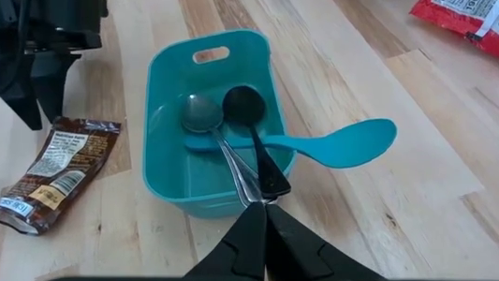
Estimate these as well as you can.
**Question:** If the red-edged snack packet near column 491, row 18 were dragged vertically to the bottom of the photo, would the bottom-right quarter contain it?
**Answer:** Yes

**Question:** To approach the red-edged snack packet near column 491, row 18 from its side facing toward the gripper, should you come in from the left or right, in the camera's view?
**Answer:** Left

